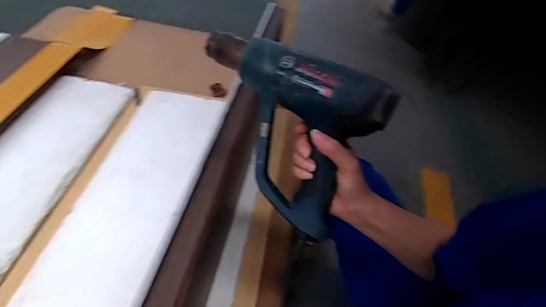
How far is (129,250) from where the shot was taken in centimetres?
74.4

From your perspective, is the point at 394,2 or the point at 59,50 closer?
the point at 59,50

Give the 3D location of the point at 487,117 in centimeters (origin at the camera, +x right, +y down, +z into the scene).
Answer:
(76.6, -12.9, 112.7)

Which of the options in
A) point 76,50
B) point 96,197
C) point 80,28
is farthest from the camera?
point 80,28

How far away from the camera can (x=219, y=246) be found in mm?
786

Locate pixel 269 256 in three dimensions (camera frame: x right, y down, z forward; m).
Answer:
(-0.009, 0.249, 0.768)

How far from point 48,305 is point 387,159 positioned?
96.4cm

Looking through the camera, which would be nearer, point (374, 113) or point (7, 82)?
point (374, 113)

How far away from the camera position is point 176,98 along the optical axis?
41.29 inches

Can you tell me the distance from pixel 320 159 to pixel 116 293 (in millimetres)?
602

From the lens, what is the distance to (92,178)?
2.780ft

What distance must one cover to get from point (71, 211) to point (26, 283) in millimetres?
171

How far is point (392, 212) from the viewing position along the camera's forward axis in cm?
39.0

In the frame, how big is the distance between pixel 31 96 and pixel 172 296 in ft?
3.103

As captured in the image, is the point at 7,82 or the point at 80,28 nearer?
the point at 7,82

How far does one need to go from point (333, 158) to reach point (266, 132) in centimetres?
8.2

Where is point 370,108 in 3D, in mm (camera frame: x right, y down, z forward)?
(100, -46, 325)

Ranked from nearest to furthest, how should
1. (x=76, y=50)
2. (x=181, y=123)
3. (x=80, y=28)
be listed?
1. (x=181, y=123)
2. (x=76, y=50)
3. (x=80, y=28)

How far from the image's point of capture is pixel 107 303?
68.5 centimetres

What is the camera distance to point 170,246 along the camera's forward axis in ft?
1.496

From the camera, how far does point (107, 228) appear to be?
0.765 m

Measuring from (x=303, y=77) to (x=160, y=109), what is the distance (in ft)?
2.573

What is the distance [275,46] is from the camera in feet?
1.141
